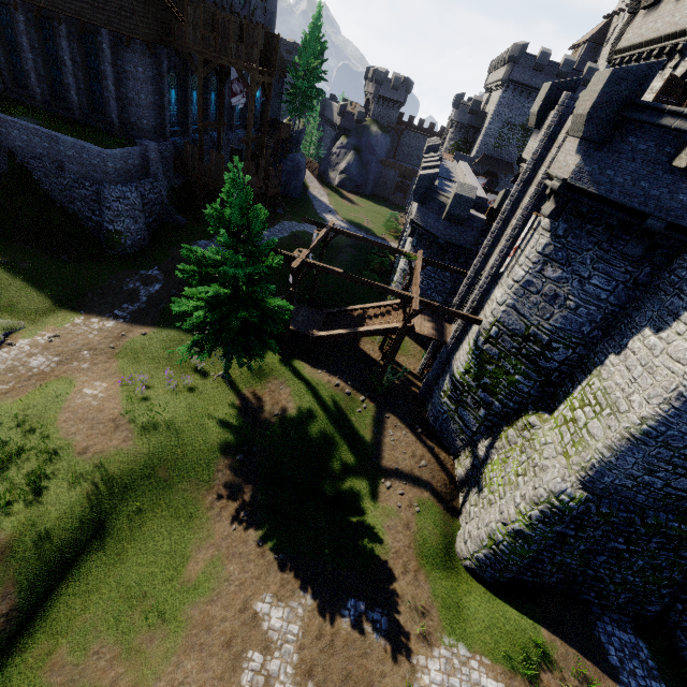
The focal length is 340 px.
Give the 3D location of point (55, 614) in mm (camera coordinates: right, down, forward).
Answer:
(-9007, 8470, 10734)

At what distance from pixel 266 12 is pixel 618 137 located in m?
47.2

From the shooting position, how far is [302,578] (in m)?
13.0

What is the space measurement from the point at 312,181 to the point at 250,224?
47172 mm

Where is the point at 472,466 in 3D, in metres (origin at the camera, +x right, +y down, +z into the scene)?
(6.61, 6.28, 17.55)

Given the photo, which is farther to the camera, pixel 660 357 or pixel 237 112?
pixel 237 112

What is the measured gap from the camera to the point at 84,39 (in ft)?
73.8

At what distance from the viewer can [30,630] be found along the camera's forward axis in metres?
10.3

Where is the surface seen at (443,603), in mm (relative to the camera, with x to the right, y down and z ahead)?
(3865, 10023, 13227)

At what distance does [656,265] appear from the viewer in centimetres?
1166

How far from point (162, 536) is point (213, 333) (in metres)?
8.01

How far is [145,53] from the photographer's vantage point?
22688 mm

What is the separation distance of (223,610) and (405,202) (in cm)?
6190

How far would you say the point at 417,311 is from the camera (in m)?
16.2

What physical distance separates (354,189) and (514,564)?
59.3 meters

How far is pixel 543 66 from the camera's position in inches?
1668

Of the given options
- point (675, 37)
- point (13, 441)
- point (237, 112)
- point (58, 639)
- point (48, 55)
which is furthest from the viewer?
point (237, 112)

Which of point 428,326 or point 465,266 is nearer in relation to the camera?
point 428,326

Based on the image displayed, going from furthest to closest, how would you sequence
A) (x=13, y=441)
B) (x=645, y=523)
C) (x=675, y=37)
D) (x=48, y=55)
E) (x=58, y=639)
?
(x=48, y=55), (x=675, y=37), (x=13, y=441), (x=645, y=523), (x=58, y=639)

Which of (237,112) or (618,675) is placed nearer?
(618,675)

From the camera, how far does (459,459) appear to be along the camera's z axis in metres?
18.7

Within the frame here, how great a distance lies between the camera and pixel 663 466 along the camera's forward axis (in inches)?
430

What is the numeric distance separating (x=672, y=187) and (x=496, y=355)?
8.35m
